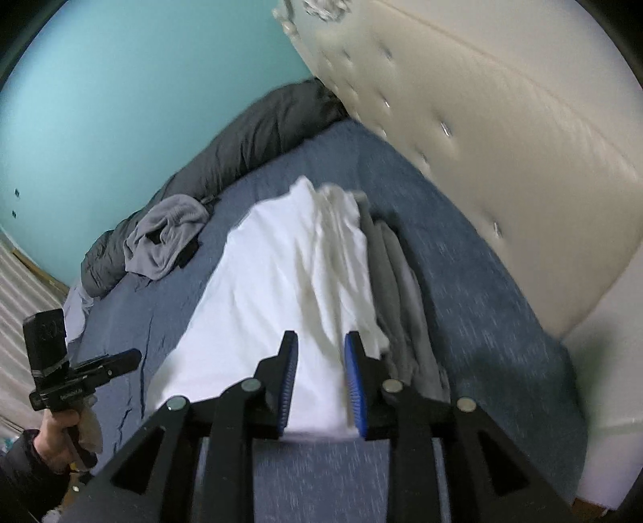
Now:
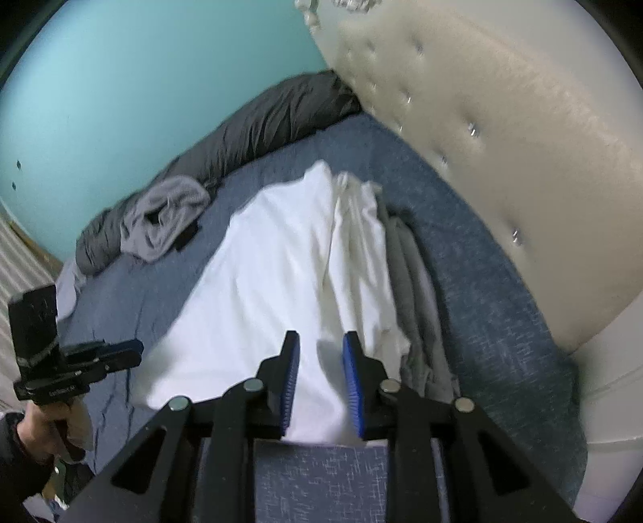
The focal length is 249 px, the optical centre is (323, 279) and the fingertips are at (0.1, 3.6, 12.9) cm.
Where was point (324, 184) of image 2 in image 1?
[306, 199]
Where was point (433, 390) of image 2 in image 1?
[420, 382]
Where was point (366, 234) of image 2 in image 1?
[347, 242]
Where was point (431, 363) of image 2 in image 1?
[417, 356]
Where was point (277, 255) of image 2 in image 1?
[268, 268]
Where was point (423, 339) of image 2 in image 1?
[409, 335]
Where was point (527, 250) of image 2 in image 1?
[508, 241]
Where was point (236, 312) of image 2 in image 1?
[235, 322]
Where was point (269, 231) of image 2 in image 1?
[261, 245]
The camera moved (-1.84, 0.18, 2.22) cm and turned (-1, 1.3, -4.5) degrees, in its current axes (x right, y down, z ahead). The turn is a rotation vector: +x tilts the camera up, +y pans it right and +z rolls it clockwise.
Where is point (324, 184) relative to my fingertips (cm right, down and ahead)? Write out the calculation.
Same point in image 1: (306, 199)
Lens distortion: small
Without the rotation = (306, 199) rotated by (1, -1.3, 4.5) degrees = (307, 193)
Parallax in x = 307 - 324 = -17 px
Pixels from centre = 307 - 323 = -16 px
Depth = (focal length * move right - pixels from centre * move ahead) / parallax = (249 * (-1.84) - (-16) * 2.22) / (-17) = (-458.16 - (-35.52)) / (-17) = -422.64 / (-17) = 24.9 cm
Right of the camera ≈ 0.1 cm
Down from the camera ≈ -10.0 cm
From the fingertips = (right, down, depth) - fingertips = (0.1, -10.0, 24.9) - (0.1, 3.6, 12.9) = (0.0, -13.6, 12.0) cm
Between the fingers? no
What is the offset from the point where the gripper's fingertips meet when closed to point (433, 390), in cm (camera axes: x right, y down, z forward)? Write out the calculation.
Same point in image 1: (420, 382)
Lens distortion: too large to triangulate
Depth by eye ≈ 18.2 cm
Right of the camera ≈ 9.4 cm
Down from the camera ≈ 9.4 cm
From the fingertips = (right, down, depth) - fingertips = (9.4, 9.4, 18.2) - (0.1, 3.6, 12.9) = (9.3, 5.8, 5.3) cm
Between the fingers? no
